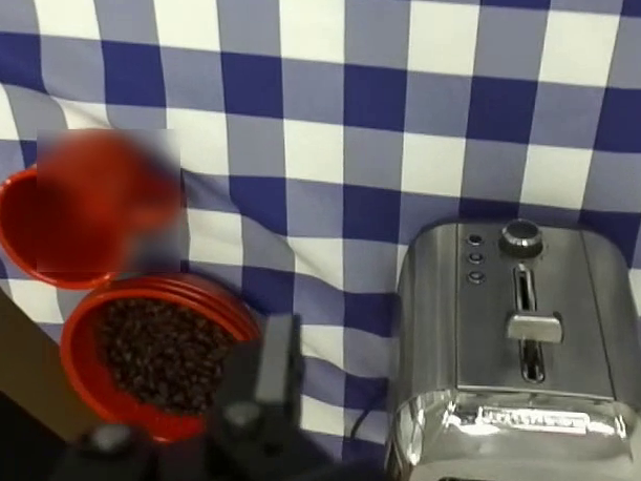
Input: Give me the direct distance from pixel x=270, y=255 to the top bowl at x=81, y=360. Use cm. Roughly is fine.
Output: Approximately 17 centimetres.
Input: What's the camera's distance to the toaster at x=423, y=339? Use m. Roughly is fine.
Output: Around 0.44 metres.
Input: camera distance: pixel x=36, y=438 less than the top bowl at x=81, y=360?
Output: No.
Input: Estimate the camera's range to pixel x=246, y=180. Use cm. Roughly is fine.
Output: It's about 54 centimetres away.
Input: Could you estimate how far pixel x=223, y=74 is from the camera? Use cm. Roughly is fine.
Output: Looks like 50 centimetres.
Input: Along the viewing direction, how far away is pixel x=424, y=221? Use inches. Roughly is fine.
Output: Looks like 21 inches.
